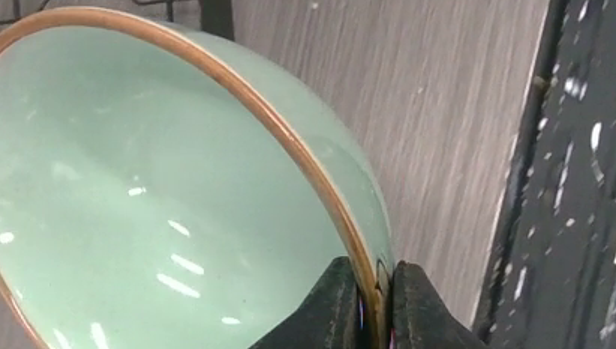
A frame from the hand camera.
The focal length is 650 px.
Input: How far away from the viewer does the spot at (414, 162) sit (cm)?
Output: 35.6
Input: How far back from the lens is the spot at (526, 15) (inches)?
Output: 13.8
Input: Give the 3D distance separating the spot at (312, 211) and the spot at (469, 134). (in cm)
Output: 20.2
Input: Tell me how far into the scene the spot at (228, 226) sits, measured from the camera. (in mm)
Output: 194
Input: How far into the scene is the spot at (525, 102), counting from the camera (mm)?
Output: 347
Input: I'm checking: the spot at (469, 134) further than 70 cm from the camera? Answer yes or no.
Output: no
